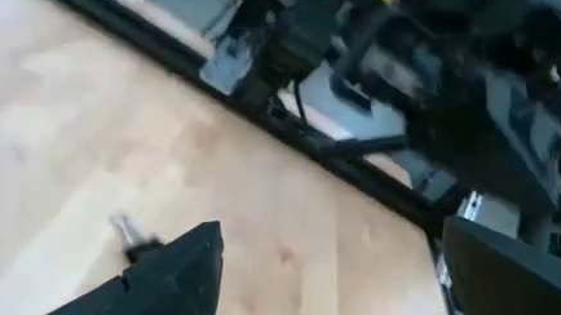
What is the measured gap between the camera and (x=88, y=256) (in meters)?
0.324

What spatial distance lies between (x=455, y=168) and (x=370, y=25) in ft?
0.280

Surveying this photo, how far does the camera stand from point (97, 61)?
51.4 cm

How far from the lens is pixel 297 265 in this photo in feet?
1.491

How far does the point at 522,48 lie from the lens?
0.794ft

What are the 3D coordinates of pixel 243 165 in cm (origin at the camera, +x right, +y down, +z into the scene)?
(-4.6, 1.1, 53.1)

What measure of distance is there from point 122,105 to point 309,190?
263 millimetres

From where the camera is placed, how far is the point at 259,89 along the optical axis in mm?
605

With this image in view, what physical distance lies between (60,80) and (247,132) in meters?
0.241

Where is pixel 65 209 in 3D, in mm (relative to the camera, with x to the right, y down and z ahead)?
(-175, 43, 342)

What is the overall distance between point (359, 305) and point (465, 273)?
0.399 meters

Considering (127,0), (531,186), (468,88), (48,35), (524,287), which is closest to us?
(524,287)

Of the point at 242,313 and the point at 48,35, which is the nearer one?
the point at 242,313

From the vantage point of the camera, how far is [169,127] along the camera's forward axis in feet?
1.643

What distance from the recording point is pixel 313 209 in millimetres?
549

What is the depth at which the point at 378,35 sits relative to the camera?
0.703 feet

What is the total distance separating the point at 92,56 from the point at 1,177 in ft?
0.751

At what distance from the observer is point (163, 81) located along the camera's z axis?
0.563 metres

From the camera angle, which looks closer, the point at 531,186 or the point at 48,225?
the point at 531,186

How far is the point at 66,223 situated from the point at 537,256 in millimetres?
339

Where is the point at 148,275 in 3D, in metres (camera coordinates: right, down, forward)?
(-0.023, 0.021, 0.074)

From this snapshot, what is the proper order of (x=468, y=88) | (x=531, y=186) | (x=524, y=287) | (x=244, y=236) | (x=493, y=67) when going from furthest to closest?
(x=244, y=236) → (x=493, y=67) → (x=468, y=88) → (x=531, y=186) → (x=524, y=287)

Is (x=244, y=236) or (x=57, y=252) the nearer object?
(x=57, y=252)
